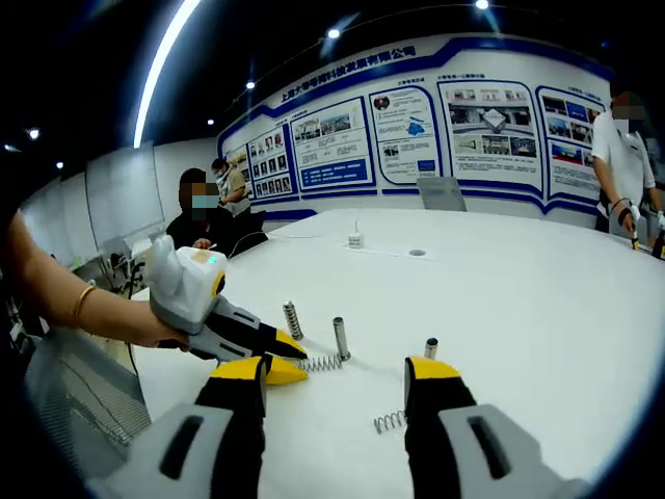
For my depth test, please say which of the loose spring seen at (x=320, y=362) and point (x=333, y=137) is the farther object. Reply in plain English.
Of the loose spring seen at (x=320, y=362) and point (x=333, y=137), the more remote from the camera is point (x=333, y=137).
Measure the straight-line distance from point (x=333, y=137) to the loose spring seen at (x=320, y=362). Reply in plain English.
Taking depth into account, point (x=333, y=137) and the loose spring seen at (x=320, y=362) are 2.66 meters apart.
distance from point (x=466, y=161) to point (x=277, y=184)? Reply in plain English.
Going straight from point (x=466, y=161) to point (x=277, y=184) covers 2.70 meters.
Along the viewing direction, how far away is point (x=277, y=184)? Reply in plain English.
The image puts point (x=277, y=184) at a depth of 3.26 meters.
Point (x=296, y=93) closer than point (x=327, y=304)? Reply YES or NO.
NO
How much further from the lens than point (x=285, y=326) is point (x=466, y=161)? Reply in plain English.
The depth gap between point (x=285, y=326) and the farther point (x=466, y=161) is 1.34 meters.
